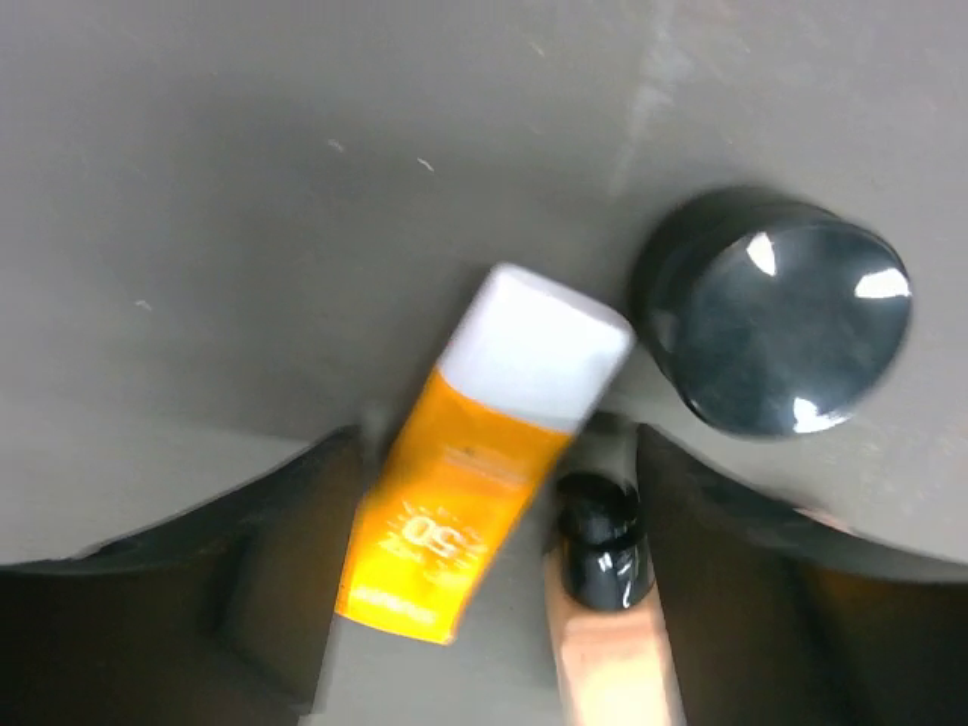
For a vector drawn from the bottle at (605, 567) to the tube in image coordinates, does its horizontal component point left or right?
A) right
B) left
B
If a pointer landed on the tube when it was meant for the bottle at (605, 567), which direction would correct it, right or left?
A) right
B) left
A
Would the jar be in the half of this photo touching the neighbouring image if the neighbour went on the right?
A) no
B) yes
B
